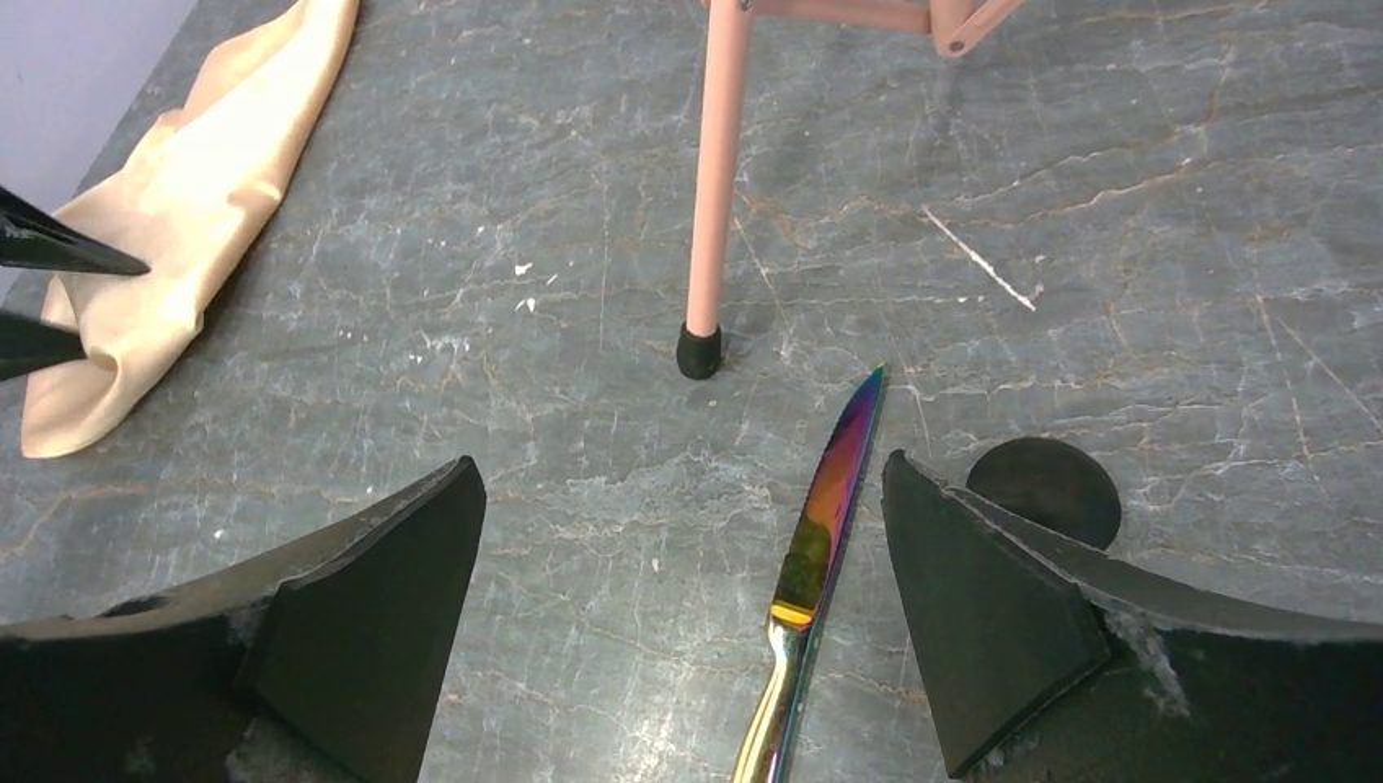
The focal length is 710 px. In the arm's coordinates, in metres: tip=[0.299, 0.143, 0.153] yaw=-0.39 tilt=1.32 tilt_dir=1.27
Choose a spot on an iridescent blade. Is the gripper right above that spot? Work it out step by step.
Iridescent blade: pixel (822, 522)
Going straight down, the gripper lands at: (807, 578)
Offset right in the image ~ 0.007 m
Offset up in the image ~ 0.021 m
Image right, in the arm's axes = (cos(yaw), sin(yaw)) = (cos(-0.39), sin(-0.39)) = (0.925, -0.380)
Image up, in the arm's axes = (-sin(yaw), cos(yaw)) = (0.380, 0.925)
Move = offset right * image right + offset up * image up = 0.007 * (0.925, -0.380) + 0.021 * (0.380, 0.925) = (0.014, 0.017) m
Goal = tip + move = (0.299, 0.143) + (0.014, 0.017) = (0.313, 0.160) m
Distance to move = sqrt(0.014**2 + 0.017**2) = 0.022 m
Lined up (within 0.02 m)? 0.022 >= 0.02, so no
